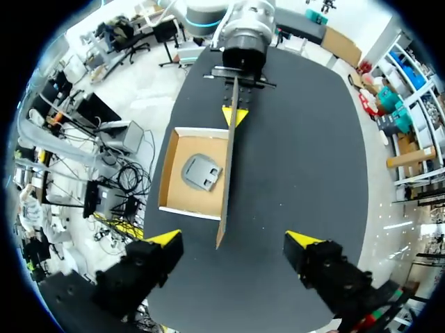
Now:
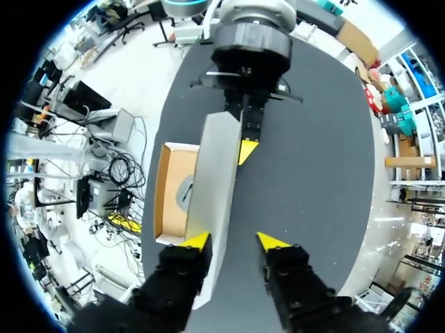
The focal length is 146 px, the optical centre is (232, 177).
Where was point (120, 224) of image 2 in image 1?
[126, 231]
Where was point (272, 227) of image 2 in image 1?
[267, 199]
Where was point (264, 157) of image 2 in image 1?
[255, 139]
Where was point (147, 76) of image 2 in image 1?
[154, 94]
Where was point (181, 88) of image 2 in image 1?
[187, 93]
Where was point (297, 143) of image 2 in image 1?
[283, 129]
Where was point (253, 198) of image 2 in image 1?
[247, 173]
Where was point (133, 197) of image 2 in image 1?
[140, 204]
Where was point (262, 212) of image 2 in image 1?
[256, 185]
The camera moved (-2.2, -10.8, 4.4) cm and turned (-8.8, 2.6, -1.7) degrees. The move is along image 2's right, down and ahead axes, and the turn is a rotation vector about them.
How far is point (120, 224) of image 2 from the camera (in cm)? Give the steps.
Match in image 1: (126, 231)
Lens distortion: too large to triangulate
Depth by eye ≈ 95.8 cm
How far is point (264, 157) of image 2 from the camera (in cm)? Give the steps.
Match in image 1: (255, 139)
Lens distortion: small
Without the rotation = (255, 139) rotated by (8.8, -2.6, 1.7) degrees = (251, 115)
Parallax in y = 115 - 157 = -42 px
Pixels from centre = 115 - 177 = -62 px
Depth = (focal length × move down - pixels from centre × move ahead) / parallax = (146 × (-10.8) - (-62) × 4.4) / (-42) = (-1576.8 - (-272.8)) / (-42) = -1304 / (-42) = 31.0 cm
